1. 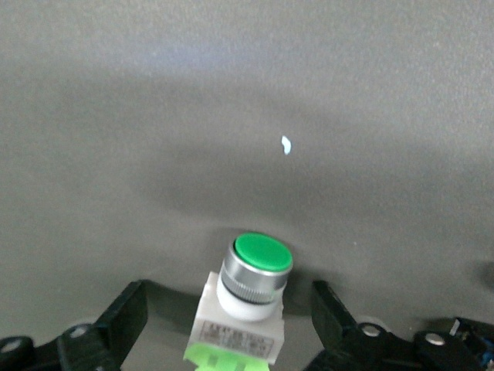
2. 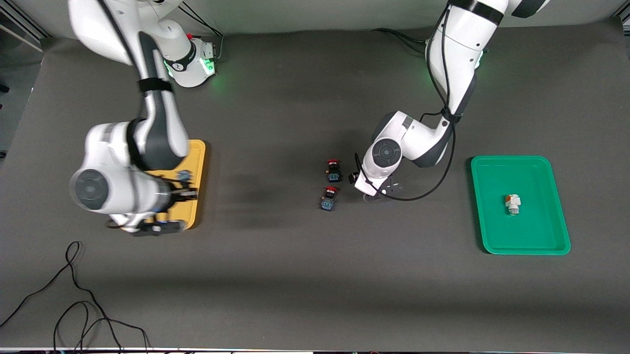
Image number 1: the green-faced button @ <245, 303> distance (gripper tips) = 51 mm
